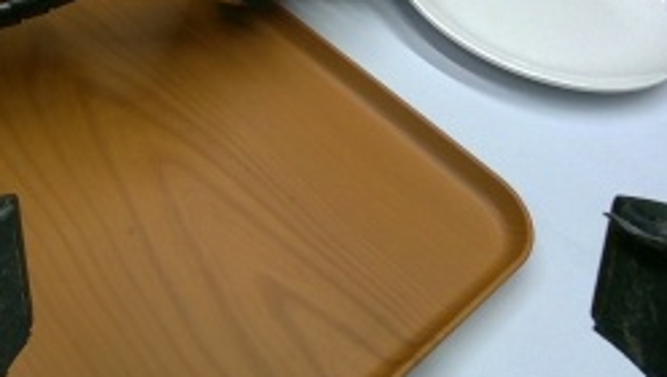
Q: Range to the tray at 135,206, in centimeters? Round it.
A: ~24 cm
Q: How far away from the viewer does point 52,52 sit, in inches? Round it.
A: ~11 in
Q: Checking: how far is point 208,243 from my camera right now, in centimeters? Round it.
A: ~24 cm
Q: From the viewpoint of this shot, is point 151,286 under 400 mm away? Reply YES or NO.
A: YES
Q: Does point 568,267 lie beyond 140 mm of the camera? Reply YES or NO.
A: YES
